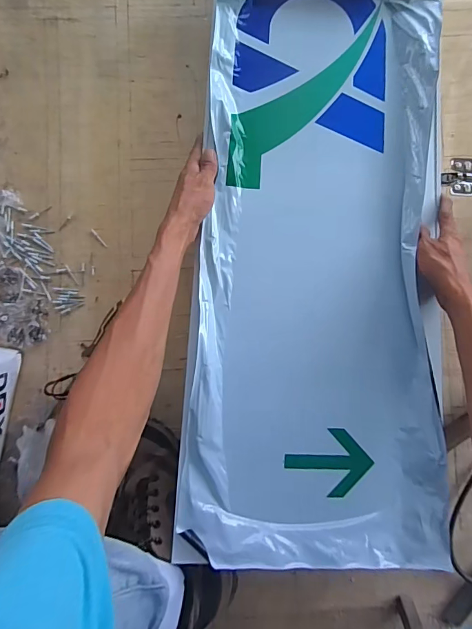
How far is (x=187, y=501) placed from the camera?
52.4 centimetres

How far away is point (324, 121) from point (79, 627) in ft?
1.769

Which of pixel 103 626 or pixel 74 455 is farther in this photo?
pixel 74 455

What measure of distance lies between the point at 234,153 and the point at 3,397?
0.454 m

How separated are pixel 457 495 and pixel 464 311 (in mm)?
332

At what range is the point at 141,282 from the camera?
423mm

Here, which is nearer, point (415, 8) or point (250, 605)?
point (415, 8)

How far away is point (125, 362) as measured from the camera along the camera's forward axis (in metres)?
0.388

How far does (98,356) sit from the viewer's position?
15.04 inches

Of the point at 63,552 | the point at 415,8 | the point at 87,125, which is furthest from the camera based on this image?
the point at 87,125

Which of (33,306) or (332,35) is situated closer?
(332,35)

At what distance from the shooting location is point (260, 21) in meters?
0.483

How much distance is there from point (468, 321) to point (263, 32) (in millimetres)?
458

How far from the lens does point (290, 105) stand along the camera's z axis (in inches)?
19.61

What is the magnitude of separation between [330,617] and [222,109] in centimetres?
72.7

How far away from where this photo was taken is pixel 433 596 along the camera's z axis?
63.9cm

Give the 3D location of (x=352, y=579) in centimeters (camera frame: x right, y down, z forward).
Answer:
(17.1, 35.8, 64.6)

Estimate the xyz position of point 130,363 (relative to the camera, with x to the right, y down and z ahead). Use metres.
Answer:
(-0.095, 0.036, 0.391)

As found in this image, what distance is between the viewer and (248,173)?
0.502m

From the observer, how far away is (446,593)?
0.636 m

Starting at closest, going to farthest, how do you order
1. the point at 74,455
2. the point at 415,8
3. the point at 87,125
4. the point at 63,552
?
the point at 63,552 → the point at 74,455 → the point at 415,8 → the point at 87,125

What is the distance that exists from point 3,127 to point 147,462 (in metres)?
0.531

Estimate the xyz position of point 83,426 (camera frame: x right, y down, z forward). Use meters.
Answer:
(-0.118, 0.080, 0.350)
